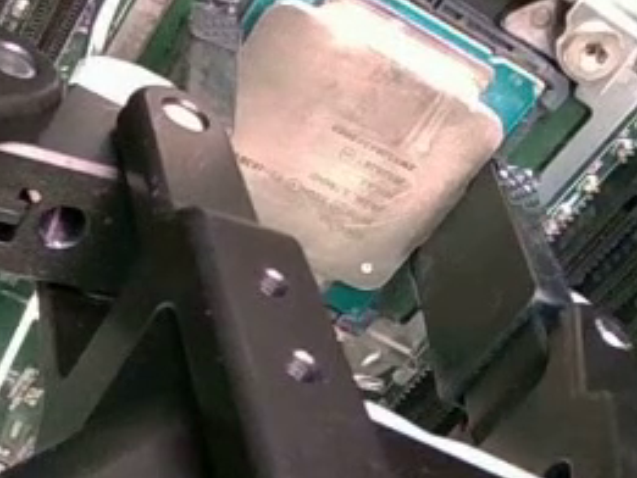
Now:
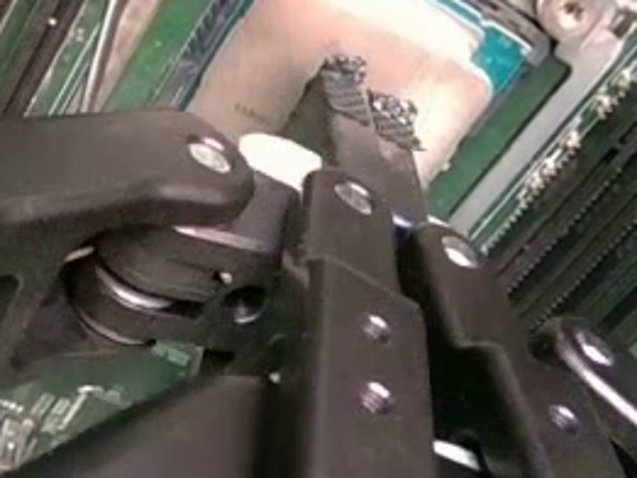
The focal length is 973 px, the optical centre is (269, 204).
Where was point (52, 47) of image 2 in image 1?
hidden
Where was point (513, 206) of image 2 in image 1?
hidden
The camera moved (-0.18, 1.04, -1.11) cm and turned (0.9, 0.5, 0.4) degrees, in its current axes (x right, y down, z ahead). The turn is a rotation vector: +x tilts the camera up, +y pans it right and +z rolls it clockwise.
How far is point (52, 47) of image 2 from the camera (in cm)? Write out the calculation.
In image 1: hidden, so can't triangulate
Estimated depth ≈ 16.2 cm
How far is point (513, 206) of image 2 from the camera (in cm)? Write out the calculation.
In image 1: hidden, so can't triangulate
Estimated depth ≈ 18.0 cm
